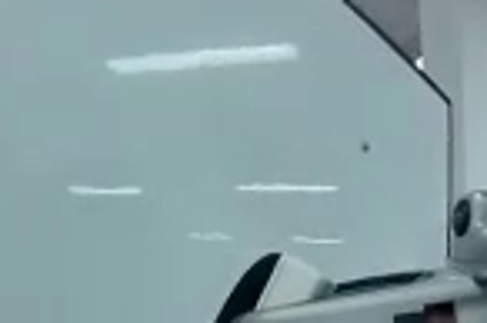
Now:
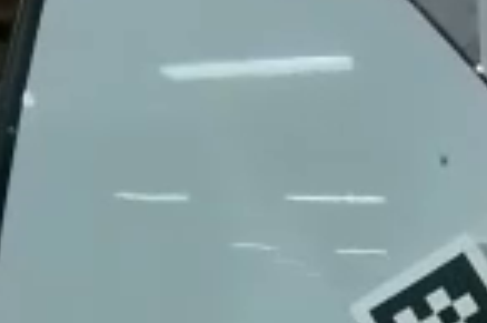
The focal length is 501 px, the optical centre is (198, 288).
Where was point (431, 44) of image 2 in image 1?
[357, 33]
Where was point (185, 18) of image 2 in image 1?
[66, 9]
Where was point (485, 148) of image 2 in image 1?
[416, 135]
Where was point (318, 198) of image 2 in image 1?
[221, 188]
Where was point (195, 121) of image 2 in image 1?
[77, 114]
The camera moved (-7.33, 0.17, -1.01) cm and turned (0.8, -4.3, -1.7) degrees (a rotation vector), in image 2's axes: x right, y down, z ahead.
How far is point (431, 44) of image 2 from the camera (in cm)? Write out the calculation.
In image 1: (357, 33)
Lens distortion: too large to triangulate
Depth by eye ≈ 82.1 cm
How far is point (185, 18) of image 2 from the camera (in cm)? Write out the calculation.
In image 1: (66, 9)
Lens distortion: too large to triangulate
Depth by eye ≈ 46.9 cm
